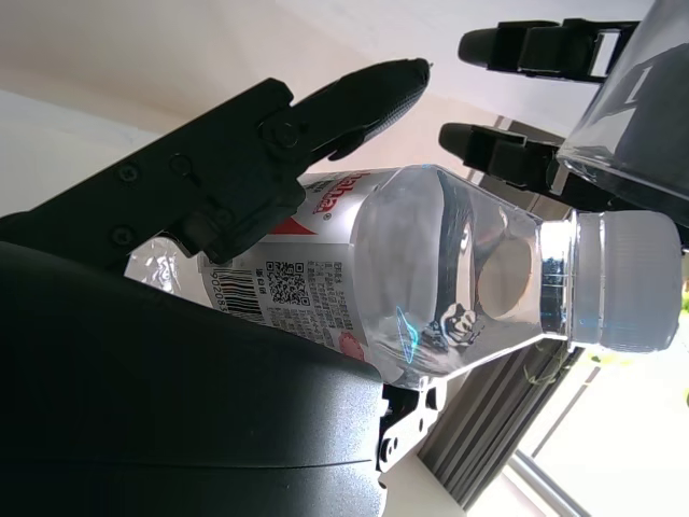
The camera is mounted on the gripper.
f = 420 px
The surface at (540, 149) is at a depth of 22.9 cm.
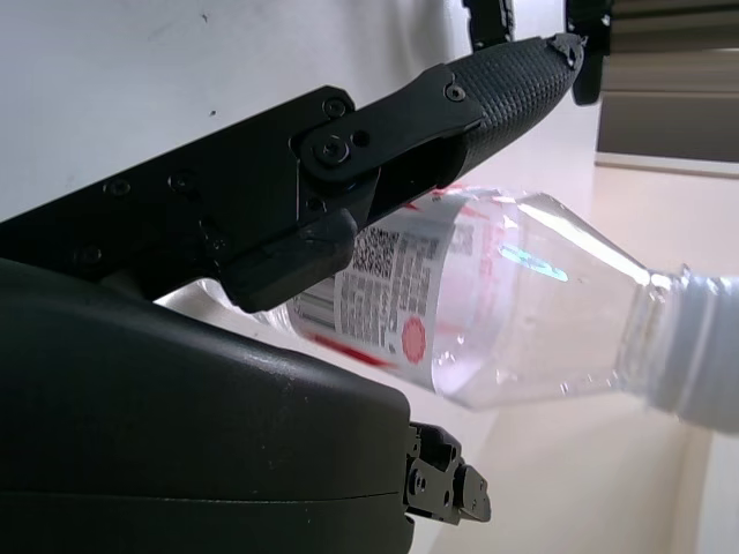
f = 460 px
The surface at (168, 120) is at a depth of 15.5 cm.
